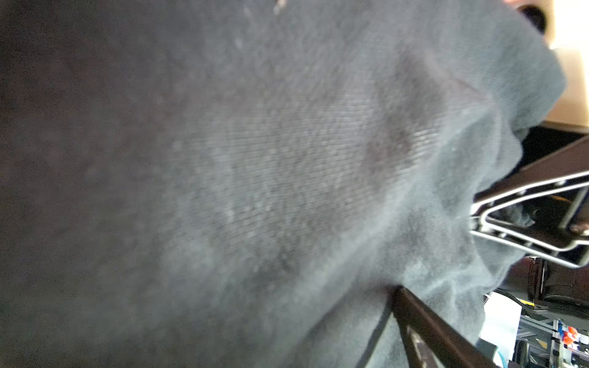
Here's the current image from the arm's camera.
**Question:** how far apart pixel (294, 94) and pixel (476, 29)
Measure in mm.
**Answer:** Estimated: 80 millimetres.

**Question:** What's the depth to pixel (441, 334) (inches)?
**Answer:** 3 inches or so.

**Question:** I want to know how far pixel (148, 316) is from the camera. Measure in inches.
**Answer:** Roughly 2 inches from the viewpoint.

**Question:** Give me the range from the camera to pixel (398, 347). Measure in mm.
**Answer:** Depth: 98 millimetres.

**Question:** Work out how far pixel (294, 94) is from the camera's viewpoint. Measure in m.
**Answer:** 0.05 metres from the camera.

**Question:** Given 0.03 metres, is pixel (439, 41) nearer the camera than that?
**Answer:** no

